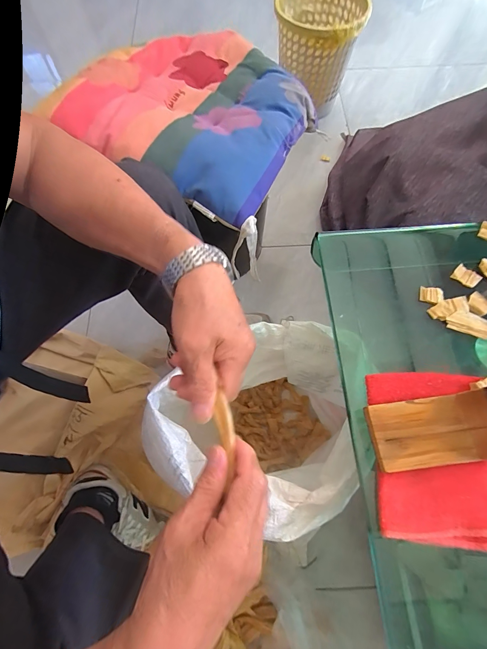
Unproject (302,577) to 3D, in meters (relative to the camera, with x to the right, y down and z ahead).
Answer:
(0.112, 0.477, 0.593)

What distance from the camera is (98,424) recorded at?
0.647 metres

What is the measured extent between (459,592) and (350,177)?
0.841 metres

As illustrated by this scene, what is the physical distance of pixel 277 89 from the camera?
1.695 feet

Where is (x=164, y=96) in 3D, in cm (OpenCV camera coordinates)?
(-12.7, -37.0, 51.1)

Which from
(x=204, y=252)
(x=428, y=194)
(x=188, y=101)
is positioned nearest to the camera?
(x=204, y=252)

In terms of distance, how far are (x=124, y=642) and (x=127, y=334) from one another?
692 mm

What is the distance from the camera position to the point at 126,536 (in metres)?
0.566

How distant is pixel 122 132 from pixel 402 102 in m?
1.264

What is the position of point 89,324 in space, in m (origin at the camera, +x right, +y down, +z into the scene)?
(-0.396, 0.001, 0.809)

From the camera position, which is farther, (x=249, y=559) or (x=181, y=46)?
(x=181, y=46)

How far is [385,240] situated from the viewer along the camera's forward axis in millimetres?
430

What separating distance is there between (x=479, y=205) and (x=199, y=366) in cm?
67.9

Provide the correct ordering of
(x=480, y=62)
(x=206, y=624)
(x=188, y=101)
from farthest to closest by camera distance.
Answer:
(x=480, y=62) → (x=188, y=101) → (x=206, y=624)

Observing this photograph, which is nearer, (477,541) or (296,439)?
(477,541)

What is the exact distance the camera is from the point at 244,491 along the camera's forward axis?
0.224m

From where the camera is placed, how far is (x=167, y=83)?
0.523 metres

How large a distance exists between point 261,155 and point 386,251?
224 millimetres

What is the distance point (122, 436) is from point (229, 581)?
563 mm

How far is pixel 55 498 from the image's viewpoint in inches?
25.43

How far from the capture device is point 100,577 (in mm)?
412

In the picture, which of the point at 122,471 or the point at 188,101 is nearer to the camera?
the point at 188,101

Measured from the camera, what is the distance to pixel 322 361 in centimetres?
51.4
